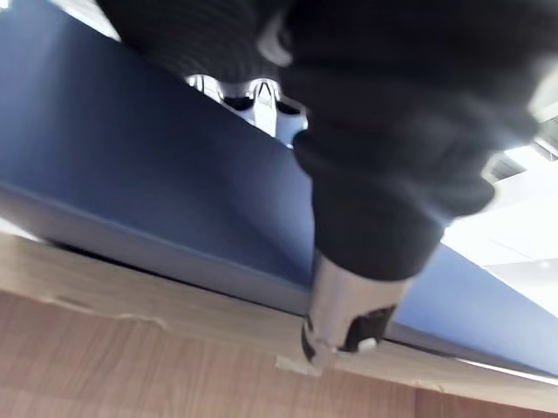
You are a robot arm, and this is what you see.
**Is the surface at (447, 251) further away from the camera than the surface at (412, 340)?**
Yes.

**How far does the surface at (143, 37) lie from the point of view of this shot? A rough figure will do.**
~60 mm.

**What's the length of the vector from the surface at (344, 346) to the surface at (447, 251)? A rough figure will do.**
~76 mm.

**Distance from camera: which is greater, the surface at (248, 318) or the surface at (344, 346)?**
The surface at (248, 318).

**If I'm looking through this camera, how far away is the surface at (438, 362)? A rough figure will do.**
~117 mm.

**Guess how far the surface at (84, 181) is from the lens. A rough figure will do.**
~54 mm.

